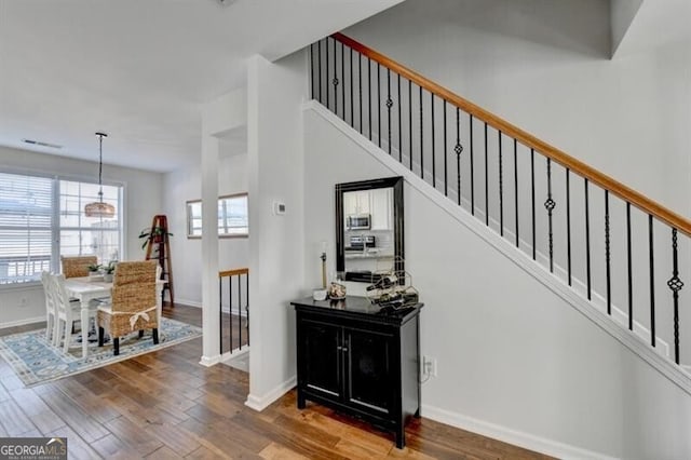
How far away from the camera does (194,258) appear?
5793 mm

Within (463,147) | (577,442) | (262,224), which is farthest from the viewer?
(463,147)

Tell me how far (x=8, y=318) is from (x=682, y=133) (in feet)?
26.7

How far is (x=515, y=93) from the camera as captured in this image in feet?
8.97

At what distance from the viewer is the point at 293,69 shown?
2732 millimetres

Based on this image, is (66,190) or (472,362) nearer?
(472,362)

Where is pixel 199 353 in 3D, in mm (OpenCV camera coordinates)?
(-1682, 1421, 3447)

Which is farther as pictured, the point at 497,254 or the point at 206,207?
the point at 206,207

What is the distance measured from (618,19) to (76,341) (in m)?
6.40

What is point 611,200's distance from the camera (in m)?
2.39

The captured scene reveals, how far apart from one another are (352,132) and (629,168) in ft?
7.24

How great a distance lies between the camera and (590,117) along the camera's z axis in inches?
97.1

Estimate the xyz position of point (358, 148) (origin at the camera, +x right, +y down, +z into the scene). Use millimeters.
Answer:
(112, -678, 2494)

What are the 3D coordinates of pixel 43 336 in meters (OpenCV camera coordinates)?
(-4.01, 1.41, 3.98)

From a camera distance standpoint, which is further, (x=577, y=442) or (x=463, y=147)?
(x=463, y=147)

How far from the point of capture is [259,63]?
2.42 m

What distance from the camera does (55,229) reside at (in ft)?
16.5

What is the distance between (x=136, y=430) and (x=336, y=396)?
1.40 metres

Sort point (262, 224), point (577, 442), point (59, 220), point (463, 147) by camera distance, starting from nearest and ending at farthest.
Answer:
point (577, 442) → point (262, 224) → point (463, 147) → point (59, 220)

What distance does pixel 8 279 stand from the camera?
14.9 feet

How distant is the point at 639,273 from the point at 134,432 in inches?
153

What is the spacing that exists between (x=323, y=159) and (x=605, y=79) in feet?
7.80

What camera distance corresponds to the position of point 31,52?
2.28 m
